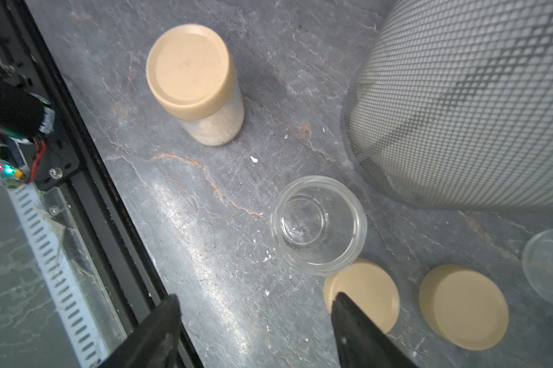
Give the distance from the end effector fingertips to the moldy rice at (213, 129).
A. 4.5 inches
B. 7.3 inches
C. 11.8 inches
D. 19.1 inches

B.

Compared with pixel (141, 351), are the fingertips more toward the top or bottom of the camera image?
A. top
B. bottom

A.

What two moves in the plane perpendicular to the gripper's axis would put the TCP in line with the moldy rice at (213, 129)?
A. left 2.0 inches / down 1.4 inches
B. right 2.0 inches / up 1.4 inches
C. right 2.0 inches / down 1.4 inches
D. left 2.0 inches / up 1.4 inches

D.

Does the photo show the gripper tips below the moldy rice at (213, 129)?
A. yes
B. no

A.

